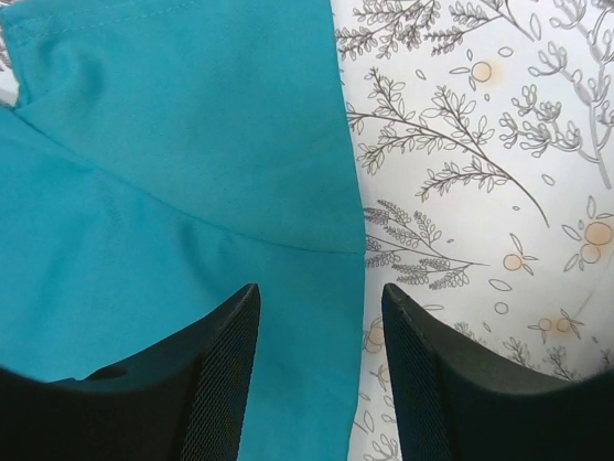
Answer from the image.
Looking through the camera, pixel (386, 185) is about 203 millimetres away.
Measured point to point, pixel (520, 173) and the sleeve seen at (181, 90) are 162 millimetres apart.
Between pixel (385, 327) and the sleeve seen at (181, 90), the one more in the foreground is pixel (385, 327).
